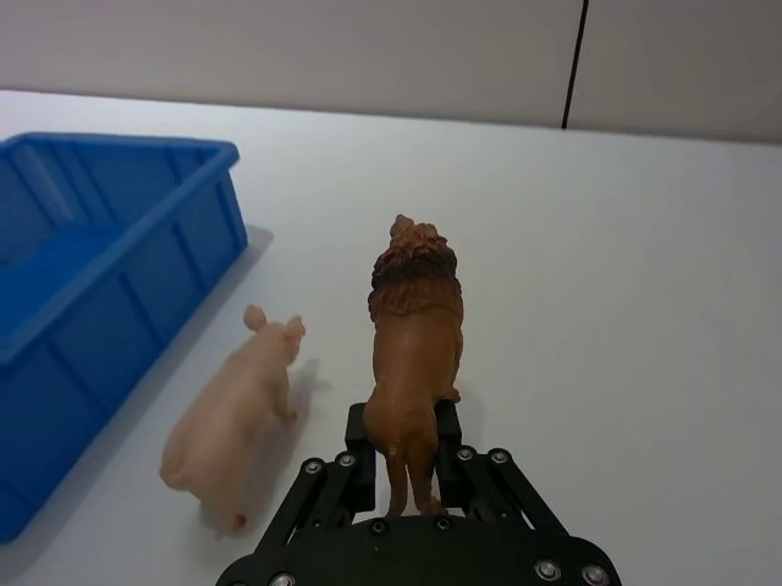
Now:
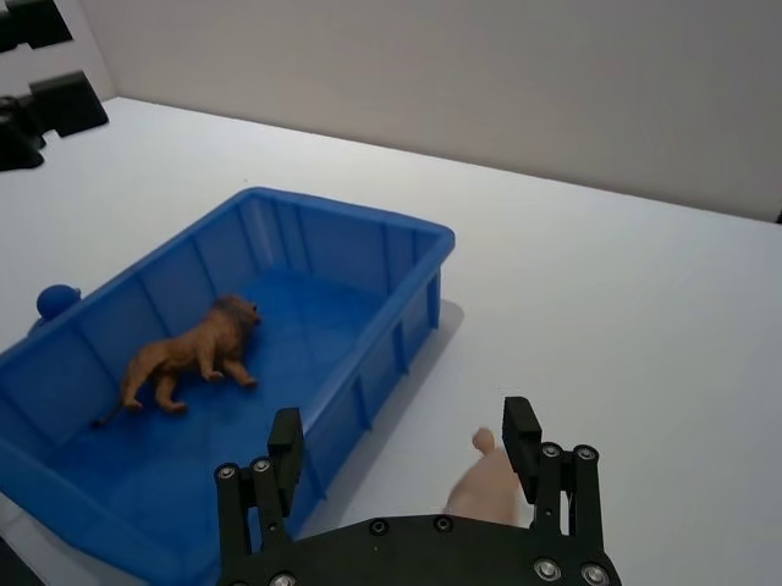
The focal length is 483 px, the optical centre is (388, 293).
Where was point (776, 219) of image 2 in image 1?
[561, 124]
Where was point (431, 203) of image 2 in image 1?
[249, 148]
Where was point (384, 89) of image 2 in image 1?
[190, 45]
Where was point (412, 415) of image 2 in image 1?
[215, 328]
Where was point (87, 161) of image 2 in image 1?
out of view
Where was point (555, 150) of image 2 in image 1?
[364, 86]
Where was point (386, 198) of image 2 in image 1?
hidden
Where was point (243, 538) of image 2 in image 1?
on the gripper
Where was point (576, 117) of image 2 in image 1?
[374, 50]
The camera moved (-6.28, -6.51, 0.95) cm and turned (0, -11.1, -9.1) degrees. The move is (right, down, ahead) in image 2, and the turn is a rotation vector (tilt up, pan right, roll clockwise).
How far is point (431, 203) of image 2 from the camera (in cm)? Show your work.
In image 1: (249, 148)
Lens distortion: small
Corrected for the turn = (249, 148) rotated by (0, 11.1, 9.1) degrees = (369, 140)
Disparity in y = 140 - 203 = -63 px
Pixels from centre = 140 - 293 = -153 px
Depth = (focal length × move down - pixels from centre × move ahead) / disparity = (483 × (-6.51) - (-153) × 0.95) / (-63) = (-3144.33 - (-145.35)) / (-63) = -2998.98 / (-63) = 47.6 cm
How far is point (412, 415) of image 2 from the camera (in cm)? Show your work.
In image 1: (215, 328)
Lens distortion: small
Corrected for the turn = (215, 328) rotated by (0, 11.1, 9.1) degrees = (311, 307)
Disparity in y = 307 - 415 = -108 px
Pixels from centre = 307 - 293 = 14 px
Depth = (focal length × move down - pixels from centre × move ahead) / disparity = (483 × (-6.51) - 14 × 0.95) / (-108) = (-3144.33 - 13.3) / (-108) = -3157.63 / (-108) = 29.2 cm
